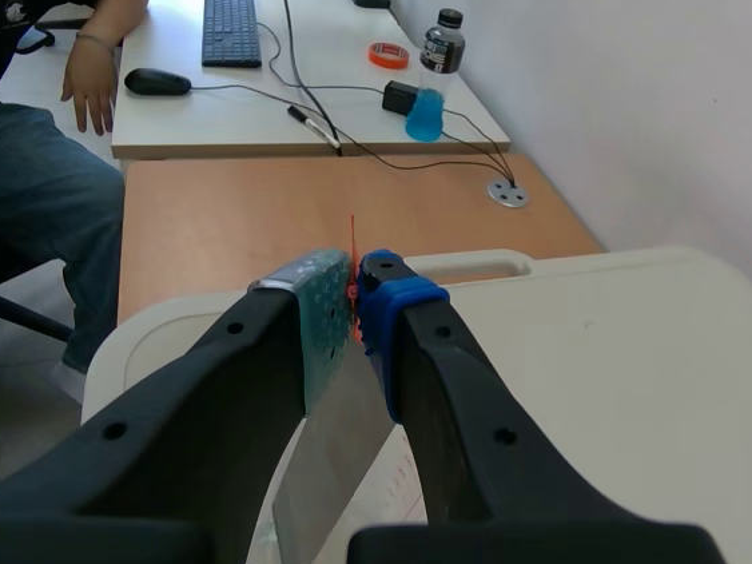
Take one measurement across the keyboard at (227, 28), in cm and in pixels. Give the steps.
True size ≈ 11.0 cm
Opposite edges: (203, 28), (257, 28)
Size in the image = 257 − 203 = 54 px
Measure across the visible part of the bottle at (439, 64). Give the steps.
True size ≈ 22.6 cm
Opposite edges: (420, 141), (453, 10)
Size in the image = √((453 − 420)² + (141 − 10)²) = 135 px
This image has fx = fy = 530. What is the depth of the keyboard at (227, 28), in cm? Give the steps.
Depth = focal length × true size ÷ size in the image = 530 × 11.0 ÷ 54 = 108.0 cm
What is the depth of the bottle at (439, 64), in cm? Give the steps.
Depth = focal length × true size ÷ size in the image = 530 × 22.6 ÷ 135 = 88.7 cm
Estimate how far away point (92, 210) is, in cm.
92.1
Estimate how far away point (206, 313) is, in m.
0.338
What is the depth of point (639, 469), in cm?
32.2
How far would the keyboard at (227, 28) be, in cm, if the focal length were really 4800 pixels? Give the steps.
Depth = focal length × true size ÷ size in the image = 4800 × 11.0 ÷ 54 = 977.8 cm
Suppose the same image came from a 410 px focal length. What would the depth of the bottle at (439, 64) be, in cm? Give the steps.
Depth = focal length × true size ÷ size in the image = 410 × 22.6 ÷ 135 = 68.6 cm
